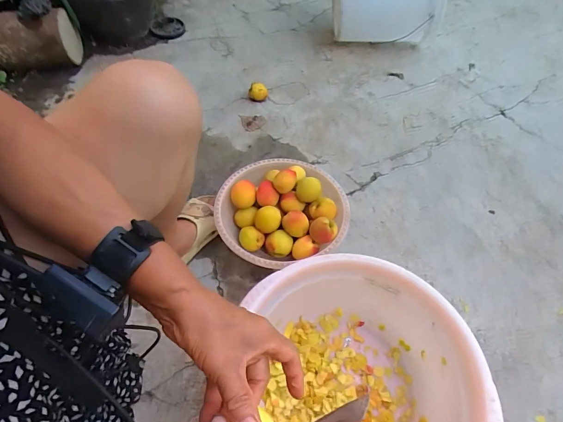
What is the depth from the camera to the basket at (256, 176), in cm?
75.9
